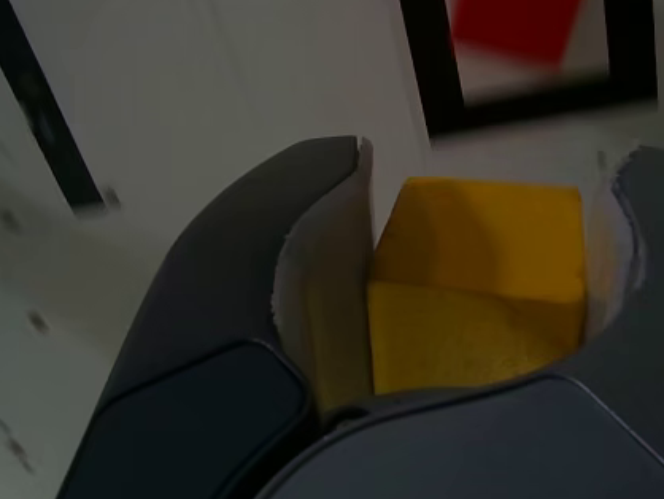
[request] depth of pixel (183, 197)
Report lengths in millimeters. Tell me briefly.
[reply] Pixel (183, 197) is at a depth of 314 mm.
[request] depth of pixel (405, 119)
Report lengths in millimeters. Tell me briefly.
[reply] Pixel (405, 119) is at a depth of 272 mm.
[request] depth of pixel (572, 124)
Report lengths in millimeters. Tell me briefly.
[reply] Pixel (572, 124) is at a depth of 259 mm.
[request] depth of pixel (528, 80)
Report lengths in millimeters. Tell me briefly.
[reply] Pixel (528, 80) is at a depth of 253 mm.
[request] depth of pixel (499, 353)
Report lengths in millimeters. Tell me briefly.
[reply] Pixel (499, 353) is at a depth of 106 mm.
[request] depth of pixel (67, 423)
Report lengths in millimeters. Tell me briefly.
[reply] Pixel (67, 423) is at a depth of 416 mm.
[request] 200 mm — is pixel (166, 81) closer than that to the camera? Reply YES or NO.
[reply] NO
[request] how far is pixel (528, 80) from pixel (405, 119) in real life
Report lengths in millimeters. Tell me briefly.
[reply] A straight line from pixel (405, 119) to pixel (528, 80) would be 55 mm long.
